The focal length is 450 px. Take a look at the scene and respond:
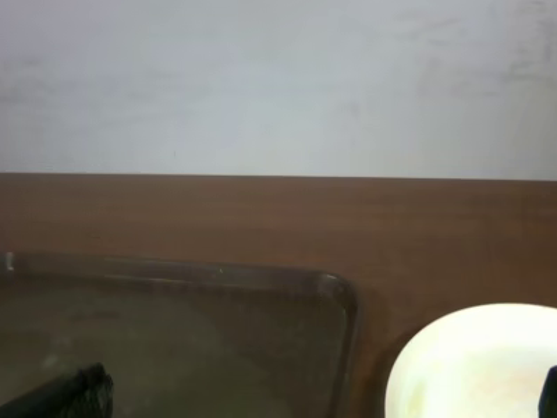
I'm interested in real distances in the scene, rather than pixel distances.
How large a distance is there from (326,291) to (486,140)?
324 mm

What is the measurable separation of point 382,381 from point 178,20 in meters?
0.51

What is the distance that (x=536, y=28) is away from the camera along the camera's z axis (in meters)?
0.49

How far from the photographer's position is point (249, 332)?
36.5 centimetres

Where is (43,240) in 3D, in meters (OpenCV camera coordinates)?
(-0.273, 0.037, 0.556)

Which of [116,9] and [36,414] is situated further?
[116,9]

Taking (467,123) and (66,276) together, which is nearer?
(66,276)

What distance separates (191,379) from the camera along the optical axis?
32.7 cm

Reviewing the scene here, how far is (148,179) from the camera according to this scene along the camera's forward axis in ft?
2.30

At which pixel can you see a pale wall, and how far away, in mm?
[327, 68], 577 mm

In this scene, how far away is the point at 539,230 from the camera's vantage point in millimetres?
456

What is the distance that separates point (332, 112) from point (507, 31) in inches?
9.04

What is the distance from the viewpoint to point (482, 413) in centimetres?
26.2

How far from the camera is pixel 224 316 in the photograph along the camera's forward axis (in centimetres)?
38.5

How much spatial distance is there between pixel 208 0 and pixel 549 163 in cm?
48.1

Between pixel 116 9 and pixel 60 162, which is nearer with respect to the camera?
pixel 116 9

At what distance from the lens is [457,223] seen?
1.598 feet

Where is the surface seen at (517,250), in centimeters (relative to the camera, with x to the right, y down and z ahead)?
(23.9, 4.1, 42.9)
